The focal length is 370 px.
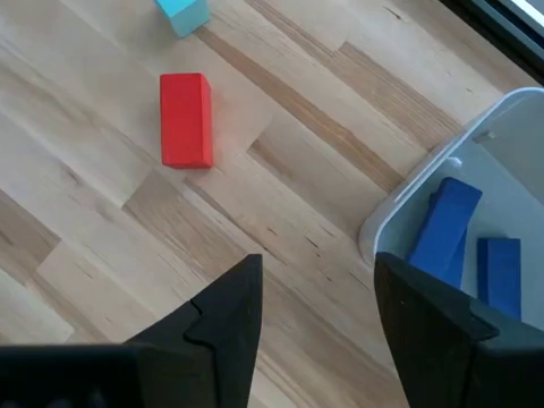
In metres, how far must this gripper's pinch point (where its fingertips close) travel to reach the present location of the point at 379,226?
0.10

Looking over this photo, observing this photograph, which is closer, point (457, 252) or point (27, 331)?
point (457, 252)

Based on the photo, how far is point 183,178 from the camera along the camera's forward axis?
277 millimetres

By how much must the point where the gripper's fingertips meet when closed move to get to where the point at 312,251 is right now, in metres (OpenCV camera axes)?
(0.015, 0.016, 0.165)

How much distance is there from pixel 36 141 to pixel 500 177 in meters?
0.35

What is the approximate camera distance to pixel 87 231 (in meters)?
0.28

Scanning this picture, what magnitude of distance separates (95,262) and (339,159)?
0.645 ft

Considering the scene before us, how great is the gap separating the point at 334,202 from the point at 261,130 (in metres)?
0.08

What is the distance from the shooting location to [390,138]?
277mm

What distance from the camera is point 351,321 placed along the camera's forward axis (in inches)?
10.69

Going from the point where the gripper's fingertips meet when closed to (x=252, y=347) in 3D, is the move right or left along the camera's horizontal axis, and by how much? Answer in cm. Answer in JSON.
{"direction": "left", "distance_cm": 2.0}

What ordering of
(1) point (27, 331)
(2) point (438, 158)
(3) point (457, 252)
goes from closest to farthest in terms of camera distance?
(2) point (438, 158) < (3) point (457, 252) < (1) point (27, 331)

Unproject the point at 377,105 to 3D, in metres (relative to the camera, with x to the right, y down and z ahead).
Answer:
(0.082, -0.075, 0.278)

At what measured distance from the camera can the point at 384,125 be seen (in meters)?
0.28

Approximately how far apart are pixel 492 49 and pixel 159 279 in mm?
312

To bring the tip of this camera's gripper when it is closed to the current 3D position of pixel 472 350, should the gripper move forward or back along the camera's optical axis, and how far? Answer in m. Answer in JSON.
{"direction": "back", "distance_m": 0.051}

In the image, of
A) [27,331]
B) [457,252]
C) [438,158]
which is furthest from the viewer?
[27,331]

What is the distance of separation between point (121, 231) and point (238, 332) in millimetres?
226

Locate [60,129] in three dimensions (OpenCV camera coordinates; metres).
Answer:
(-0.157, -0.055, 0.279)

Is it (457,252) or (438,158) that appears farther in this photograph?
(457,252)

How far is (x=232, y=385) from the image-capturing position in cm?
7.2

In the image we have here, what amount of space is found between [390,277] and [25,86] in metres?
0.30

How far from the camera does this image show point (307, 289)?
0.895 feet

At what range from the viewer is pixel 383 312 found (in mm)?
96

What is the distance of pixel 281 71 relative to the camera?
0.28 metres

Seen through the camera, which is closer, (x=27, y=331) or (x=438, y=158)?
(x=438, y=158)

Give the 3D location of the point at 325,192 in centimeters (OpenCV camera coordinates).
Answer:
(4.1, -0.9, 27.6)
